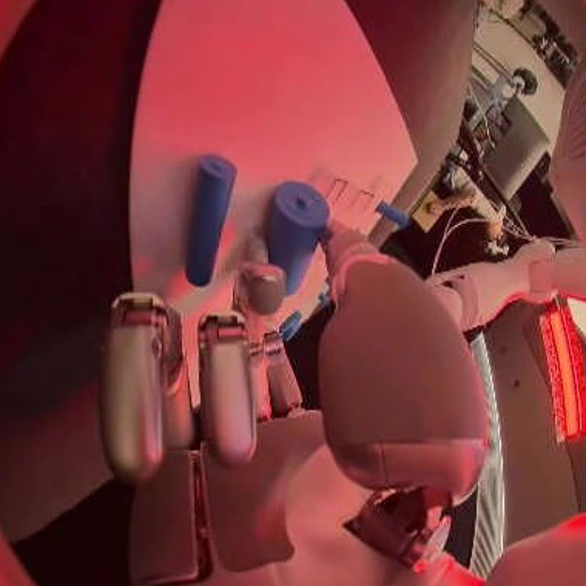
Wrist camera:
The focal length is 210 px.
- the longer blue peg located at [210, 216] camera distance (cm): 7.0
